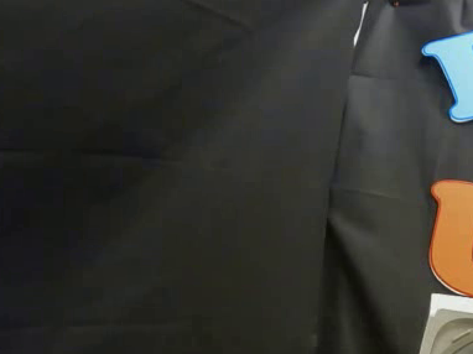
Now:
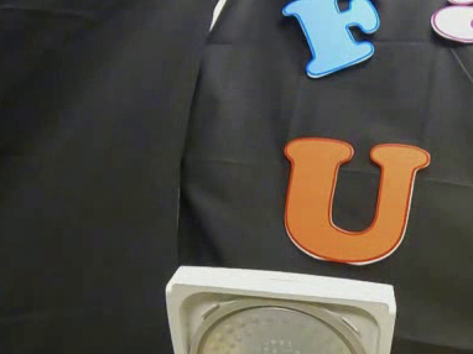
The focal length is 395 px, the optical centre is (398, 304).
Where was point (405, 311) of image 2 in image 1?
out of view
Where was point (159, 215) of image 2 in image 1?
[306, 239]
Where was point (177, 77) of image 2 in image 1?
[324, 104]
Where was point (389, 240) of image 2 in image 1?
out of view
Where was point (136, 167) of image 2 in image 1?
[287, 189]
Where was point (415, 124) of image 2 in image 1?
out of view
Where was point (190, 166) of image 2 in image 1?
[334, 194]
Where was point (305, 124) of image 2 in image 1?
[449, 166]
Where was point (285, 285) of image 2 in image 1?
out of view
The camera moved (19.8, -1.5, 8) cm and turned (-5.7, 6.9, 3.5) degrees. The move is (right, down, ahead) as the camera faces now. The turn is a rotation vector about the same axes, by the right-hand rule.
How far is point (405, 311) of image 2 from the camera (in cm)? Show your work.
In image 1: out of view, so can't triangulate
Estimated depth ≈ 81.4 cm
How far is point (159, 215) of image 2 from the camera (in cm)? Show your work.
In image 1: (306, 239)
Lens distortion: too large to triangulate
Estimated depth ≈ 73.3 cm
